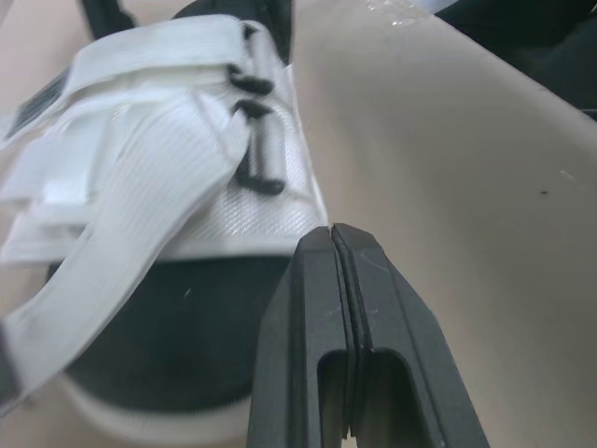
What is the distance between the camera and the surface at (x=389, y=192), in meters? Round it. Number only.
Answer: 0.16
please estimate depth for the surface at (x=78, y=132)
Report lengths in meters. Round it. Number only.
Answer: 0.11
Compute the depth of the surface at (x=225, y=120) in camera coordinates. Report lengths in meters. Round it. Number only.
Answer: 0.10
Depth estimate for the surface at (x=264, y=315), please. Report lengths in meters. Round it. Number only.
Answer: 0.06
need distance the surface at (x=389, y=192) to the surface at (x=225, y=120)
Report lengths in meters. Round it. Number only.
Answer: 0.08
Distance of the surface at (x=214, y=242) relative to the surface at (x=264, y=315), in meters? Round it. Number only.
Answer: 0.03
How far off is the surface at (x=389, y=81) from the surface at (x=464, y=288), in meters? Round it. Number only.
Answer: 0.13
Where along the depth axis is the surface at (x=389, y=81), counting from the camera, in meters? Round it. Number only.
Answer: 0.21
